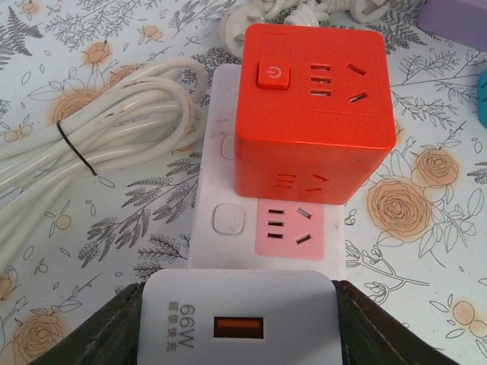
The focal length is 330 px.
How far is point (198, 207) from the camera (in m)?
0.173
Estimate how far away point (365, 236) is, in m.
0.196
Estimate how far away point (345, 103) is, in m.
0.125
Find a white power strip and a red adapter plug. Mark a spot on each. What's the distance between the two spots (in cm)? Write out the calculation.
White power strip: at (253, 233), depth ≈ 16.6 cm
Red adapter plug: at (316, 134), depth ≈ 12.0 cm
Difference across the image ≈ 4.8 cm
Depth difference = 16.6 - 12.0 = 4.6 cm
Straight-line distance = √(difference across the image² + depth difference²) = √(4.8² + 4.6²) = 6.6 cm
